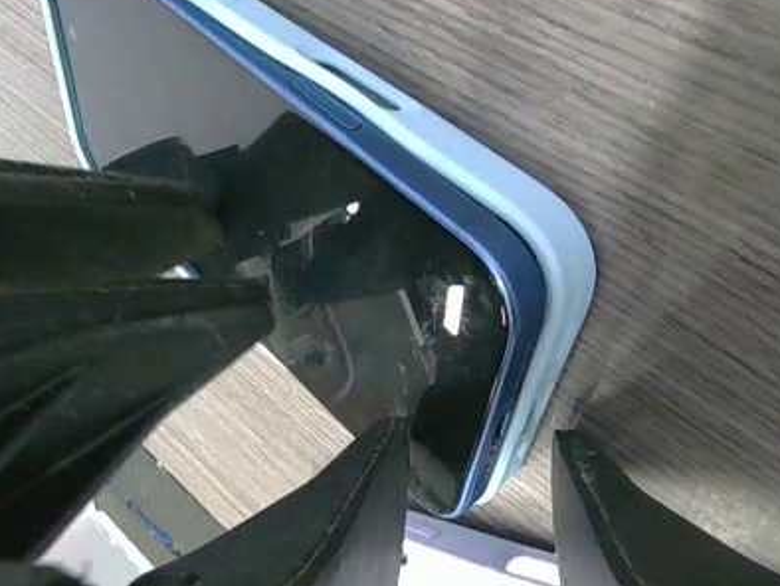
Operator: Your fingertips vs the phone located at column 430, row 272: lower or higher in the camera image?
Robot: lower
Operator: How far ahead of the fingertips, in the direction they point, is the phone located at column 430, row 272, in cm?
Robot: 0.8
